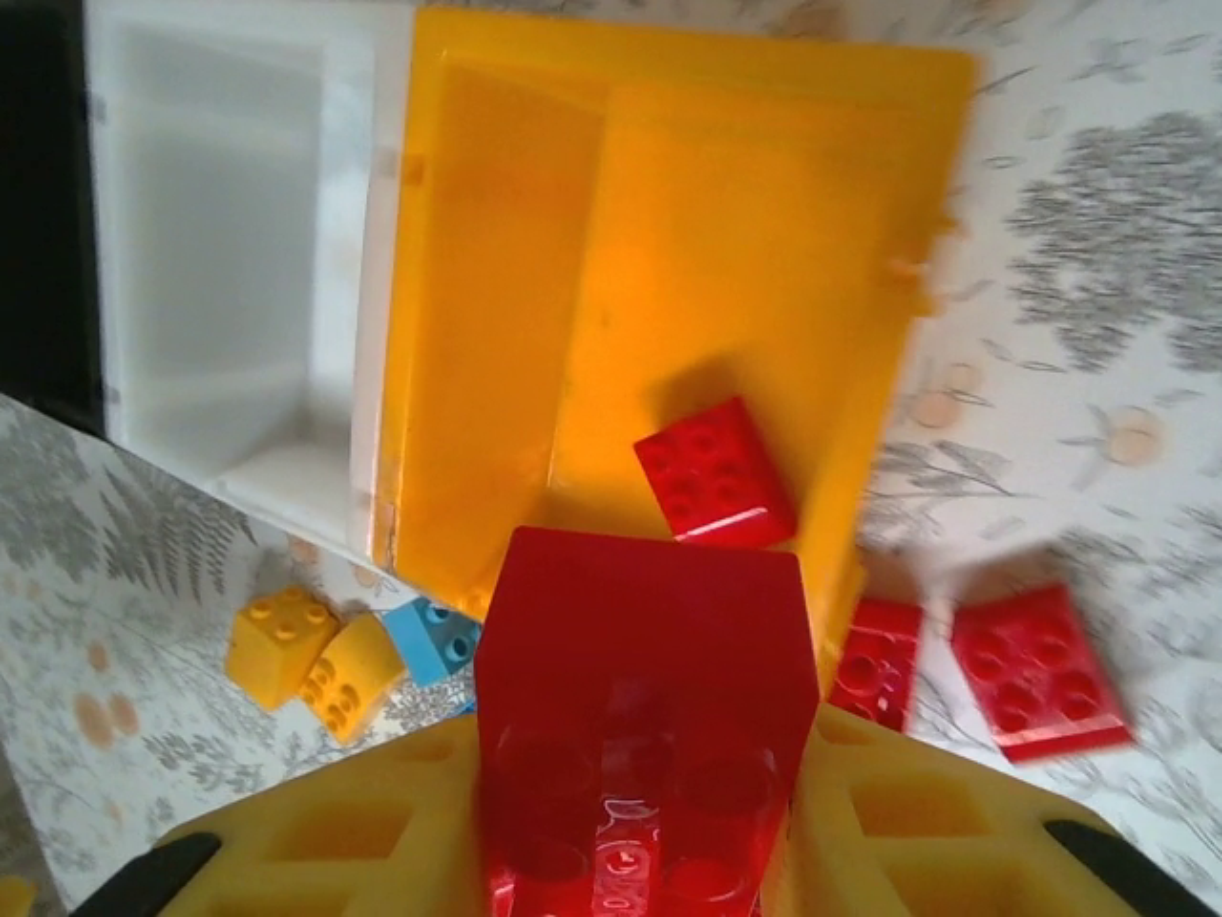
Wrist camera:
Loading items starting from the right side of the image, is the yellow brick at (281,631) loaded after or before the red lego at (715,482)? -> after
A helper must lay a rope straight from the camera to one object. Which requires the shortest rope, the red lego at (715,482) or the yellow brick at (281,631)? -> the red lego
If the yellow brick at (281,631) tows the red lego at (715,482) behind it, which way is the pair heading in the image, left or right? -> left
Suppose a sound pulse were emitted from the camera. Which would it hit later, the yellow brick at (281,631) or the red lego at (715,482)? -> the yellow brick
